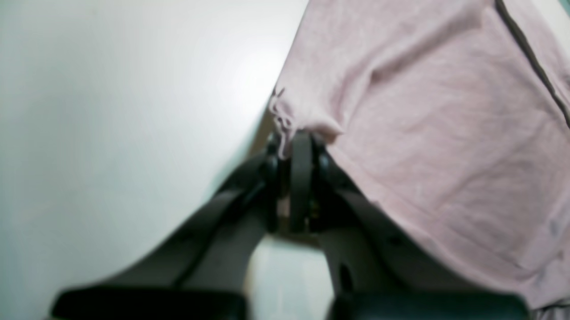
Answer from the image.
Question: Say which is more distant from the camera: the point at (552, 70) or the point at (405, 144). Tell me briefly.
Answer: The point at (552, 70), it's more distant.

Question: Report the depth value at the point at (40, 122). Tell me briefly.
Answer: Looks like 14.7 centimetres.

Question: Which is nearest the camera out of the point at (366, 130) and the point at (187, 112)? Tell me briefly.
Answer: It looks like the point at (187, 112) is nearer.

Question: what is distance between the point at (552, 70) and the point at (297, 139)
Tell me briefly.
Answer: It's about 34.3 centimetres.

